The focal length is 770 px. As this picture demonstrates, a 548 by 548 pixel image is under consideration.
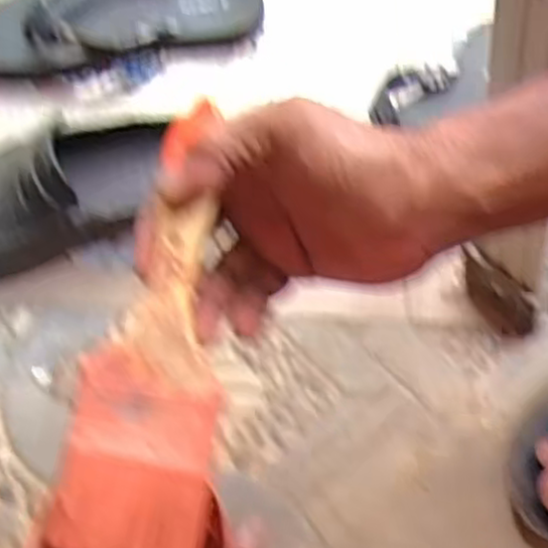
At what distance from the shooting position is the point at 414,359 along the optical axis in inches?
21.04

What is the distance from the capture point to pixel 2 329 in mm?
540

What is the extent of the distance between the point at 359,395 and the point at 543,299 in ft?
0.45

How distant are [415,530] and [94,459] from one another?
0.24m

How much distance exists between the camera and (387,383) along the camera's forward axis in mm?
524

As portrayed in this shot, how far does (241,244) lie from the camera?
0.38m

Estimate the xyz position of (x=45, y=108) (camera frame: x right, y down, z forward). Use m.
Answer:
(-0.186, -0.135, 0.621)

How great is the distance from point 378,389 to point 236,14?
34.6cm

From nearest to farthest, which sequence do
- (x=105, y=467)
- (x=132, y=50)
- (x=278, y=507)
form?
(x=105, y=467) → (x=278, y=507) → (x=132, y=50)

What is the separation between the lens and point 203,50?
65.7 cm

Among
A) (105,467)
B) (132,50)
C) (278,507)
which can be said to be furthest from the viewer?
(132,50)

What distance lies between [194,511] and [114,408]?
0.06 metres

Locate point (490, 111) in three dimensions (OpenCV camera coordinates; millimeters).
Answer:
(95, -71, 339)

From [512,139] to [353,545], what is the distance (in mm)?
270

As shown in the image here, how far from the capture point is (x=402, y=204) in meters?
0.32

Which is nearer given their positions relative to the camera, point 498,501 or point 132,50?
point 498,501

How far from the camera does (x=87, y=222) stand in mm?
526

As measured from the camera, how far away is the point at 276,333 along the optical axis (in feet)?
1.77

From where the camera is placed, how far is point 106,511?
0.33 metres

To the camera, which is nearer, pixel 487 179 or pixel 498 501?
pixel 487 179

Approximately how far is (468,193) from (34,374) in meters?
0.33

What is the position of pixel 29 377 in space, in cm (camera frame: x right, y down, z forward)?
(-16.6, 7.0, 52.3)
